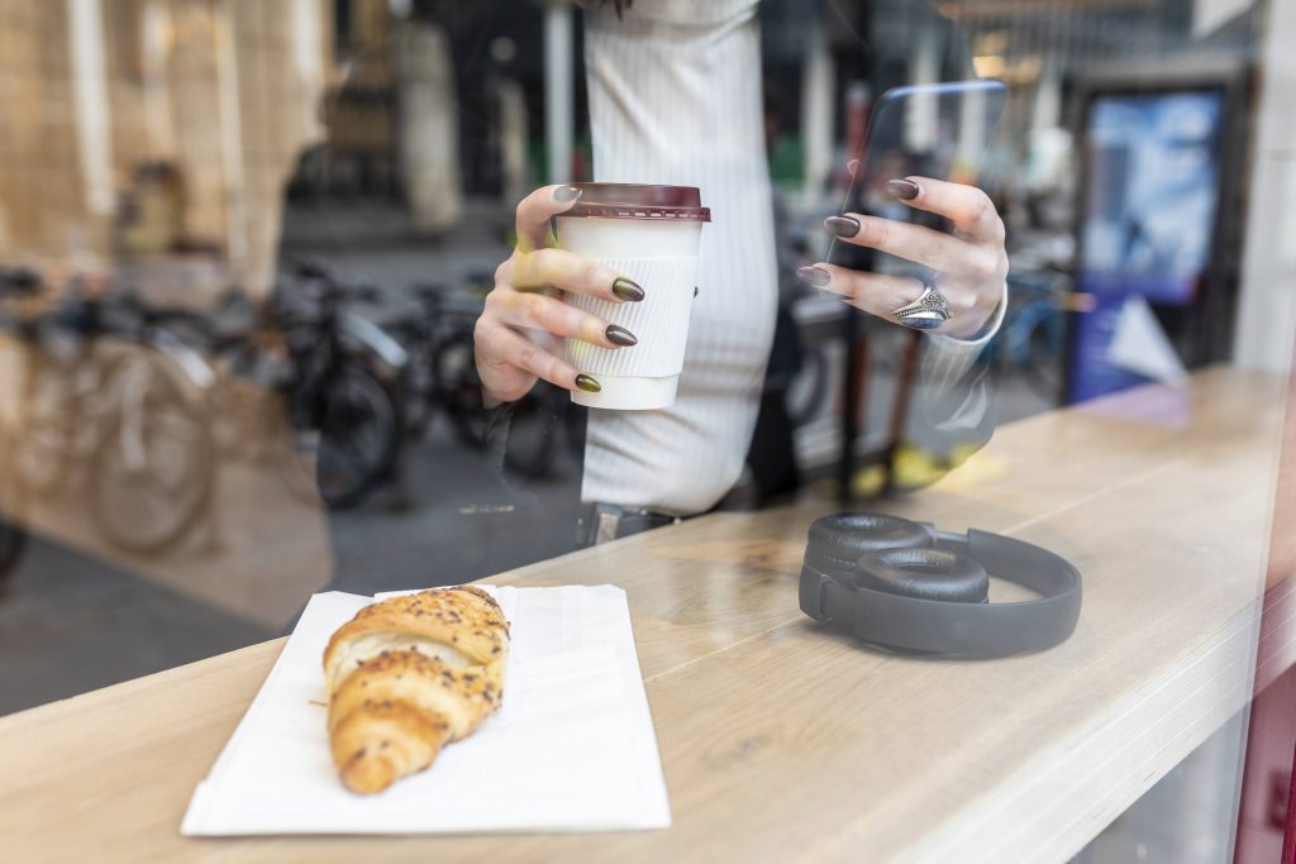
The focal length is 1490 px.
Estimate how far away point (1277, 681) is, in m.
0.831
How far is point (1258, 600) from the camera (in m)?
0.843
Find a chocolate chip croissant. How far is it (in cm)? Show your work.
Location: (413, 682)
Endpoints: (339, 772), (485, 593)
Size in the image = √((485 - 339)² + (772 - 593)²) = 231 px
Real size ≈ 10.3 cm
Depth = focal length · real size / size in the image = 1490 · 10.3 / 231 = 66.4 cm
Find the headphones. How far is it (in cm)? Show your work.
Location: (933, 586)
Endpoints: (801, 568), (1078, 611)
Size in the image = √((1078 - 801)² + (611 - 568)²) = 280 px
Real size ≈ 14.8 cm
Depth = focal length · real size / size in the image = 1490 · 14.8 / 280 = 78.8 cm
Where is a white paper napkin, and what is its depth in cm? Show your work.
Location: (480, 776)
Endpoints: (200, 784), (647, 710)
Size in the image = √((647 - 200)² + (784 - 710)²) = 453 px
Real size ≈ 20.2 cm
Depth = focal length · real size / size in the image = 1490 · 20.2 / 453 = 66.4 cm
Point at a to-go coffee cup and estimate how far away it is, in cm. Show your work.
Location: (654, 266)
Endpoints: (634, 409), (639, 185)
Size in the image = √((639 - 634)² + (409 - 185)²) = 224 px
Real size ≈ 11.7 cm
Depth = focal length · real size / size in the image = 1490 · 11.7 / 224 = 77.8 cm
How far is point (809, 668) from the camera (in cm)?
76.1
